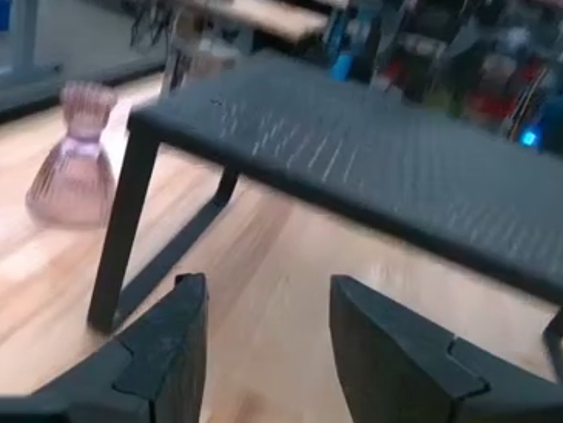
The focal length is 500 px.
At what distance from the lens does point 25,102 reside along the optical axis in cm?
47.1

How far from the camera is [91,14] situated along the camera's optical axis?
14.403ft

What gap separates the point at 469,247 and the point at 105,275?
172 mm

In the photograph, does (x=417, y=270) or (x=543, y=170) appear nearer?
(x=543, y=170)

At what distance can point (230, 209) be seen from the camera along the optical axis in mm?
449

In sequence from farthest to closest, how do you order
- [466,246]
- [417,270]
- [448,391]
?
[417,270] > [466,246] > [448,391]

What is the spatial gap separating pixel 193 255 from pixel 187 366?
29.9 cm

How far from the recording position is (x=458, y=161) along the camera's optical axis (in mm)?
296

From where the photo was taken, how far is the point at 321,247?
1.452ft

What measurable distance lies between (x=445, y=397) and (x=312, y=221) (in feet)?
1.364

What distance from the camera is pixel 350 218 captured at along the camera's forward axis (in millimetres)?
207

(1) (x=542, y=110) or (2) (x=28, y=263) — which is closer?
(2) (x=28, y=263)

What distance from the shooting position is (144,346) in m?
0.069

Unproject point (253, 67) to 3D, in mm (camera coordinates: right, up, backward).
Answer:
(-20, 100, -345)

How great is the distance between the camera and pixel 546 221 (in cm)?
25.7

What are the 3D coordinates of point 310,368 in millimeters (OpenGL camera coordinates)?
(17, -97, -312)

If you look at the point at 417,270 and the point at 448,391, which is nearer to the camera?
the point at 448,391

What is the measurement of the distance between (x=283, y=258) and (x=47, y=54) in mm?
3364

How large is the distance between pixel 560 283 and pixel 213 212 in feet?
0.941

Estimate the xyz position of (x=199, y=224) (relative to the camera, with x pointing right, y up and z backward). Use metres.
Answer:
(-0.068, -0.011, -0.409)

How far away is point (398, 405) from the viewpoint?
7.6 centimetres

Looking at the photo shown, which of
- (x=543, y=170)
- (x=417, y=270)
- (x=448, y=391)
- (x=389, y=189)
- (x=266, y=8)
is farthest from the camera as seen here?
(x=266, y=8)

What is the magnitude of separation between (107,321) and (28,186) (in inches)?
6.65
